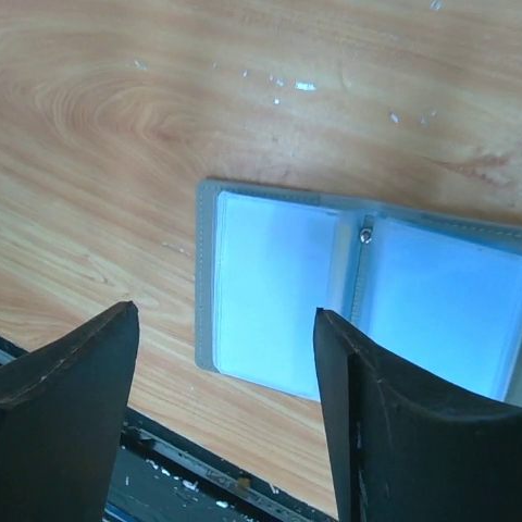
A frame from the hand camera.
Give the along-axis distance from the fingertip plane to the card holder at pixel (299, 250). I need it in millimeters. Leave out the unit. 50
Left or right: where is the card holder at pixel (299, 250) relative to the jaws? right
